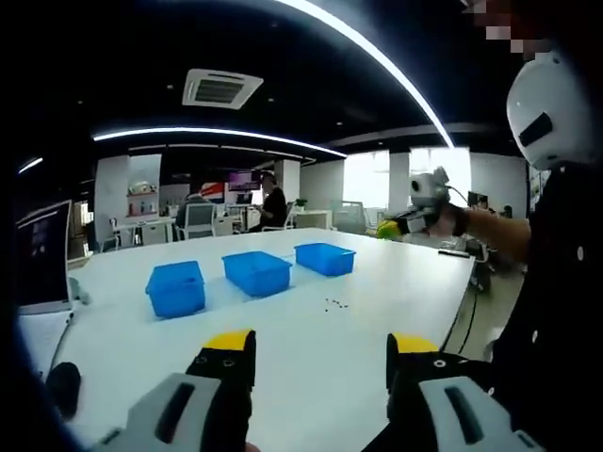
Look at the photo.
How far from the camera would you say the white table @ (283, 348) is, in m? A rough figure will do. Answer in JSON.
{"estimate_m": 0.24}
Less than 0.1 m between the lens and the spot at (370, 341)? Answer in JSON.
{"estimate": false}
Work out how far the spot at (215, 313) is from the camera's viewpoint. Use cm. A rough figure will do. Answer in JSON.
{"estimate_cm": 31}
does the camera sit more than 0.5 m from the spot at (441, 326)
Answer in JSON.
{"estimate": false}
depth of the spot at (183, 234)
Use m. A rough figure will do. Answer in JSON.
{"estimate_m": 2.38}
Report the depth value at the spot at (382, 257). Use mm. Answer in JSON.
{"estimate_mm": 706}
